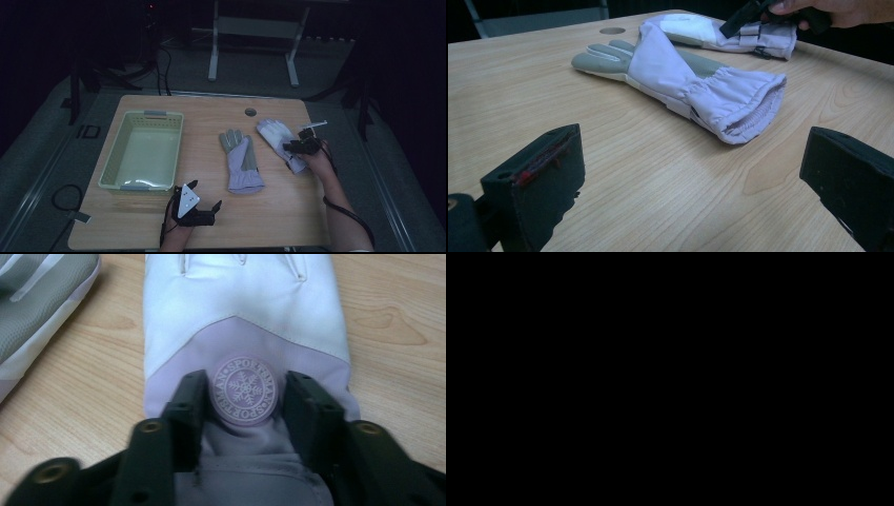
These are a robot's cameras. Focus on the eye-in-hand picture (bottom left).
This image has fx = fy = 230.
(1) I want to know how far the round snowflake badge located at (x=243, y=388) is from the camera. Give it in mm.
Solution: 89 millimeters
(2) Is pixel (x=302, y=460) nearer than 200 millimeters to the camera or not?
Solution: Yes
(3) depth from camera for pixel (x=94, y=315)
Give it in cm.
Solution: 16.1 centimeters
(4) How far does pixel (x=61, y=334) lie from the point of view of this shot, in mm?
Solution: 158 millimeters
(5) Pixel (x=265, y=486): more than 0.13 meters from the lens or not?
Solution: No
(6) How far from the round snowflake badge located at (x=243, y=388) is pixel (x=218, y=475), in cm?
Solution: 3.3 centimeters
